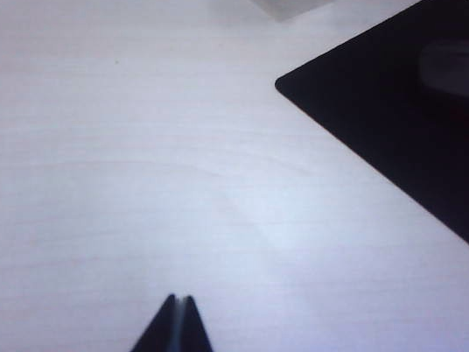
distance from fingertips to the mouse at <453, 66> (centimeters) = 22.3
